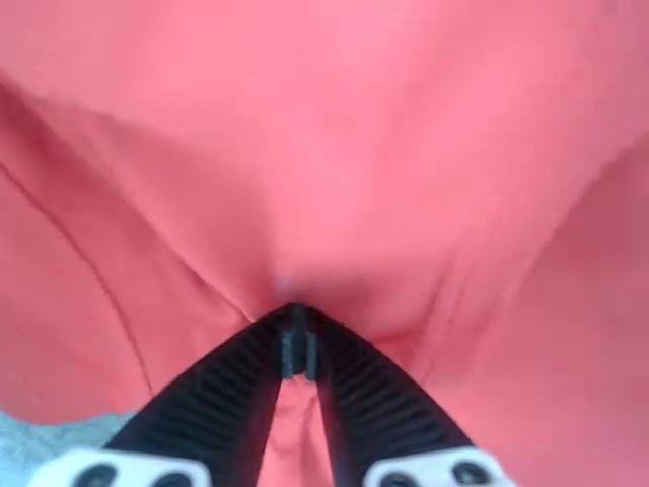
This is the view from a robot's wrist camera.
Next, the distance between pixel (257, 273) and pixel (341, 183). (Unit: millimetres) Answer in JSON.
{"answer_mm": 37}
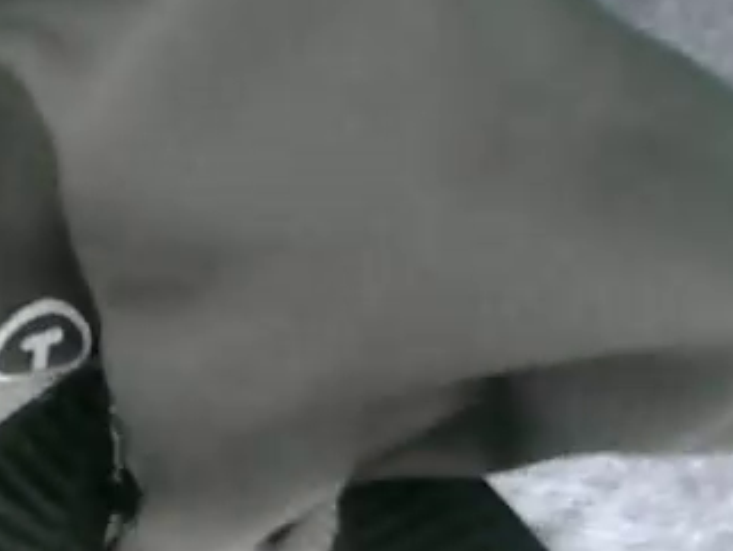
Next, the distance between pixel (42, 19) and pixel (567, 485). (Unit: millimetres) Answer in JSON.
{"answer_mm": 88}
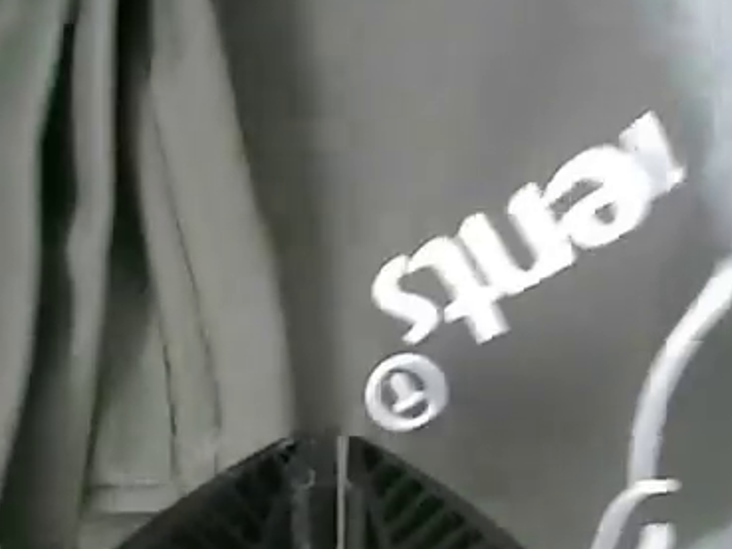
Next, the distance between pixel (306, 498) and pixel (477, 6). (Unit: millimetres) Answer in JSON.
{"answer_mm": 80}
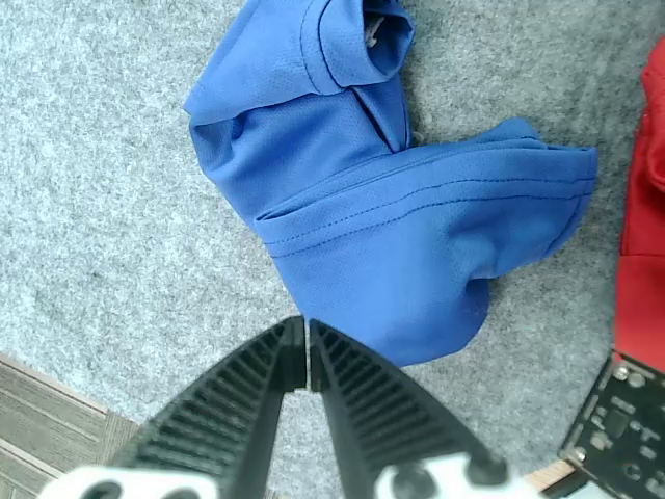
Next, the distance between pixel (247, 282) and pixel (181, 215). (Unit: millimetres) Answer in JSON.
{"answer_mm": 53}
